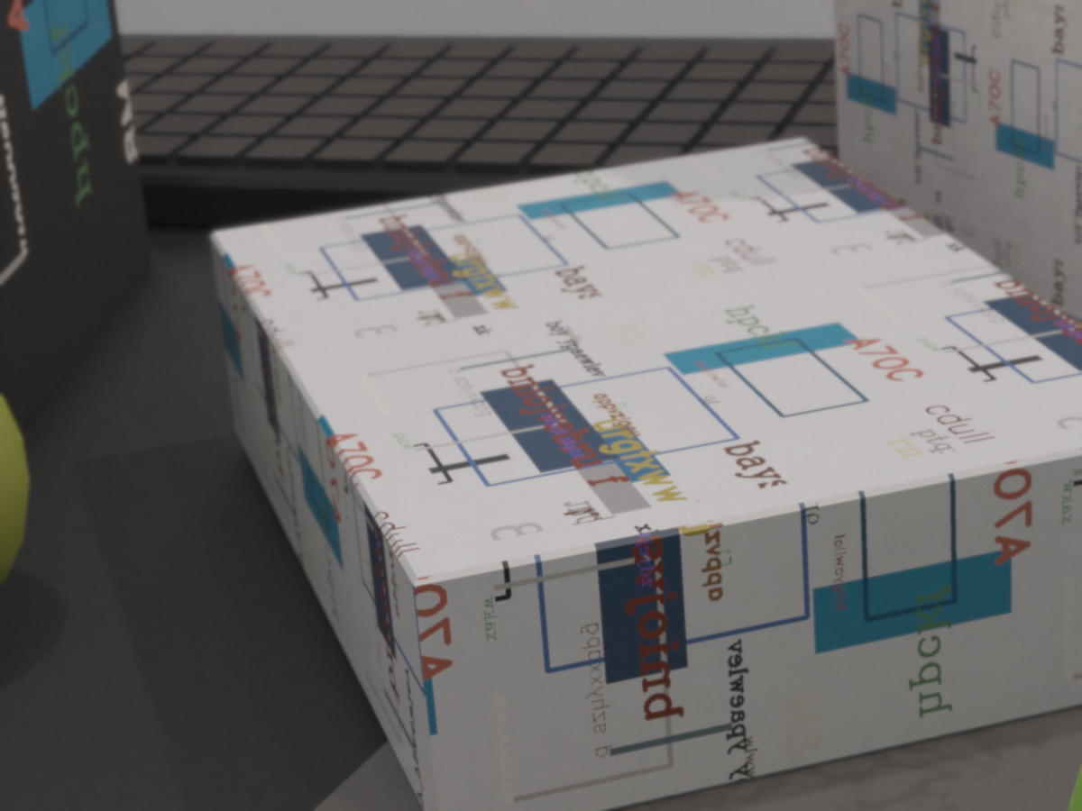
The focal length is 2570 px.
**How far is the spot at [128, 13] from where the picture was taken? A rough figure will do. Say it as you would aloud.**
one hundred six centimetres

**Need depth of the spot at [1079, 547] from the camera. A rough figure will do. Say it as you would aloud.**
thirty-eight centimetres

**What distance separates the spot at [762, 284] from the camera? A rough figure will do. Say it as you would aloud.**
forty-five centimetres

**How much distance separates the camera from the spot at [59, 36]? A rough figure will do. Say it as you would aloud.**
fifty-six centimetres

**Can you tell how far the spot at [996, 482] is from the camera? A rough figure will do. Say it as you would aloud.**
thirty-seven centimetres

**If I'm looking through this camera, how far away is the spot at [38, 408]? A rough figure will do. Say it as you would aloud.**
fifty-four centimetres

